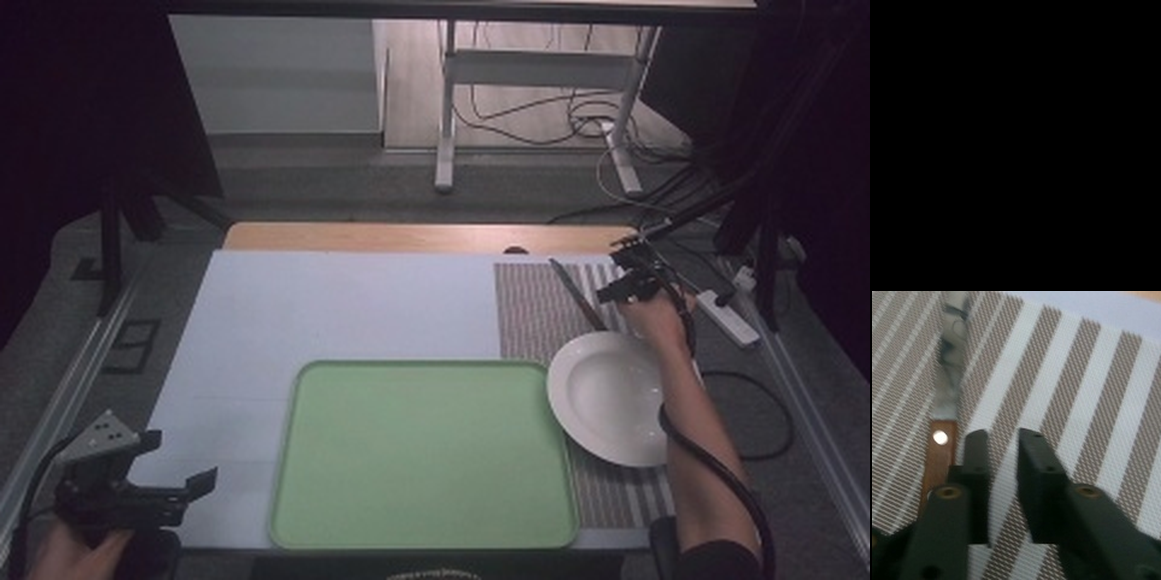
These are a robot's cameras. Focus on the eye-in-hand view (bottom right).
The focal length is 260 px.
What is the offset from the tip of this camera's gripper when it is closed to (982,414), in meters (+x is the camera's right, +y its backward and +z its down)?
(-0.010, -0.021, -0.017)

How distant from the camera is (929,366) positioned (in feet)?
0.450

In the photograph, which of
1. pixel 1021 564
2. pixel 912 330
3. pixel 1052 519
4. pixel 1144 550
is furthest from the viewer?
pixel 912 330

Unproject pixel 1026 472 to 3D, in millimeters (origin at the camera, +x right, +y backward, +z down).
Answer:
(3, -87, 12)

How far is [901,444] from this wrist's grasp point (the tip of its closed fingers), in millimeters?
52

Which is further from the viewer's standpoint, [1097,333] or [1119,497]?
[1097,333]

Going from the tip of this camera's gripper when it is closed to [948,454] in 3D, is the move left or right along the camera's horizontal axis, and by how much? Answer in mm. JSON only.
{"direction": "left", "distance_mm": 18}

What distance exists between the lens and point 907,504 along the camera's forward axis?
11.9 cm

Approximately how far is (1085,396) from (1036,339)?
41 millimetres

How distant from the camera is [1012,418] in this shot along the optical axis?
0.443ft

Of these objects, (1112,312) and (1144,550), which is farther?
(1112,312)

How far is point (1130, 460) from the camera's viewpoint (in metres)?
0.136

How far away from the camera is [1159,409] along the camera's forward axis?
14.5 centimetres

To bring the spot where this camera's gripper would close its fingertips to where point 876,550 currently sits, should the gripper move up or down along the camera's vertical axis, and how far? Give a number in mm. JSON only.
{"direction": "down", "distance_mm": 18}

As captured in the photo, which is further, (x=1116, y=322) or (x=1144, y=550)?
(x=1116, y=322)

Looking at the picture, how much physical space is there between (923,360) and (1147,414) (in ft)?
0.395

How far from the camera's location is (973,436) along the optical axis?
3.81 inches

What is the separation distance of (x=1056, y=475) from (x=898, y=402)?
9.5 cm

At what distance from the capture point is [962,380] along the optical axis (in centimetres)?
13.7

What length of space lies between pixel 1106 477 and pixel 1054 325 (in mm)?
86

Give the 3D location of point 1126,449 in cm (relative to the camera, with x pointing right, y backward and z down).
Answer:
(5.3, -13.7, 0.7)

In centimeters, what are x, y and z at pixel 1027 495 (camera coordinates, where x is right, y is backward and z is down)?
(0.3, -8.6, 1.9)

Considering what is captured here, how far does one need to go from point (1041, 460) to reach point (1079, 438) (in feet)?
0.197

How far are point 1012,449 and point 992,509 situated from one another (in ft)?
0.100

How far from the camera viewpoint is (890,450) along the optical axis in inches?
4.89

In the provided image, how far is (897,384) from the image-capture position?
0.435 feet

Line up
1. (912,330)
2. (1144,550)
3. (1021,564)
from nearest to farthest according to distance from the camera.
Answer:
(1144,550), (1021,564), (912,330)
